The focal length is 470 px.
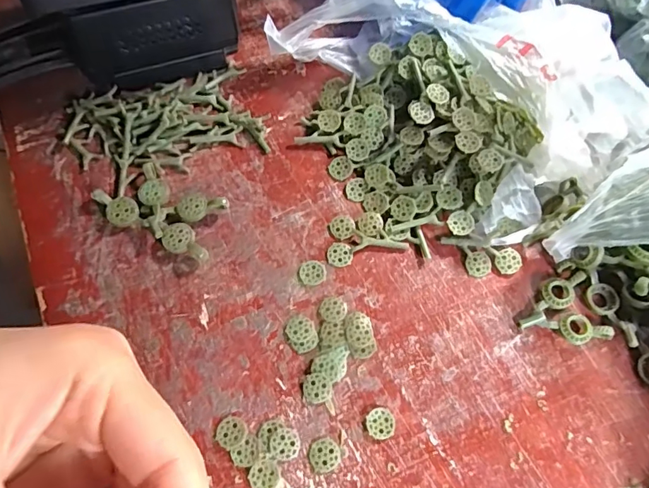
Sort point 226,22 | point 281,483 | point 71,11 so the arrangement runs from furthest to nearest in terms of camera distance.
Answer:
point 226,22 > point 71,11 > point 281,483

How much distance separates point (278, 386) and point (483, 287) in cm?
10.2

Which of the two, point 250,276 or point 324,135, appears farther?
point 324,135

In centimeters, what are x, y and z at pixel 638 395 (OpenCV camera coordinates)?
(13.4, 6.4, 20.0)

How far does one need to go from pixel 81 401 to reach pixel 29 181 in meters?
0.14

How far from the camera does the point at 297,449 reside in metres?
0.18

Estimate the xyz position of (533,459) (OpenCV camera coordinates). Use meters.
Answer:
(0.083, 0.086, 0.186)

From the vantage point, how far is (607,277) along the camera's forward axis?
0.711 ft

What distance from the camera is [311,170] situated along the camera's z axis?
0.23 meters

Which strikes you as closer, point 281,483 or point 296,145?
point 281,483

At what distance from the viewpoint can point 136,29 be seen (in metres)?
0.22

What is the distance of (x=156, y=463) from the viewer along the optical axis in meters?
0.11

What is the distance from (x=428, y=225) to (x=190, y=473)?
150mm

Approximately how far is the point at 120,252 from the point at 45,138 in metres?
0.08

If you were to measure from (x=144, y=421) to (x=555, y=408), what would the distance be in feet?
0.53

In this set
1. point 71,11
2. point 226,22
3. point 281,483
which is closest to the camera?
point 281,483

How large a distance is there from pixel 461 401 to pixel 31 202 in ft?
0.69

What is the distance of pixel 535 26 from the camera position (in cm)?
20.6

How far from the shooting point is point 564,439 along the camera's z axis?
7.49 inches

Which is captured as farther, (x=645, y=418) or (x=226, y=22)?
(x=226, y=22)

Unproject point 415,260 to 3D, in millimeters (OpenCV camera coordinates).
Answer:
(42, 7, 218)

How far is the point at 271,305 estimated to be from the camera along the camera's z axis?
0.20m

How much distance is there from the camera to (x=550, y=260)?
0.728 feet
